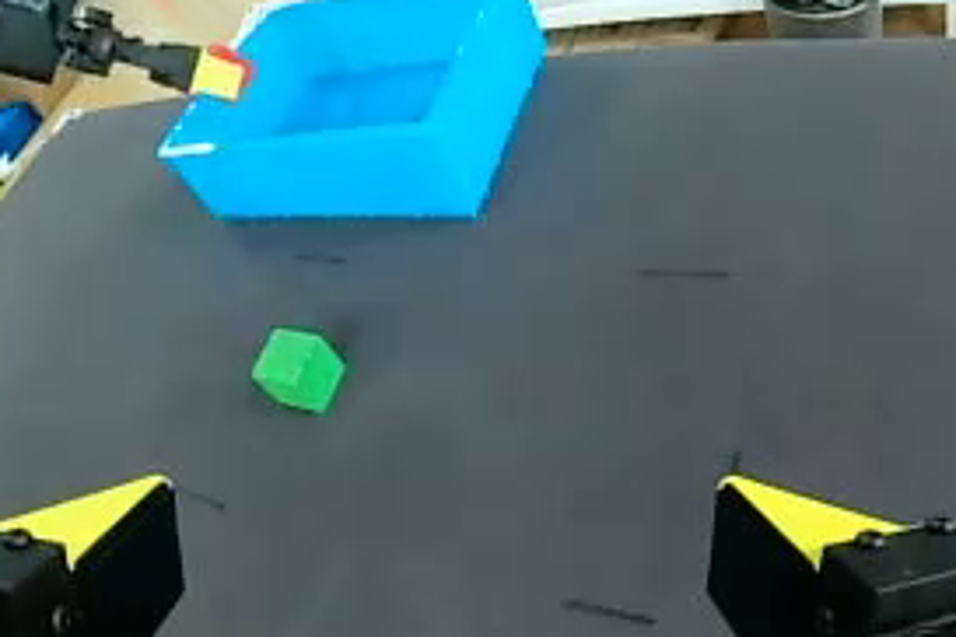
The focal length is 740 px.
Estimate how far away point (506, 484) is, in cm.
30.3
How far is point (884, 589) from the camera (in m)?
0.06
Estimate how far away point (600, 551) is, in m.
0.27
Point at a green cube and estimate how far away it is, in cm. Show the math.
Location: (295, 362)
Edges: (260, 353), (339, 385)
Span in the image = √((339 - 260)² + (385 - 353)²) = 85 px
Actual span ≈ 4.3 cm
Depth = focal length × actual span / span in the image = 740 × 4.3 / 85 = 37.4 cm
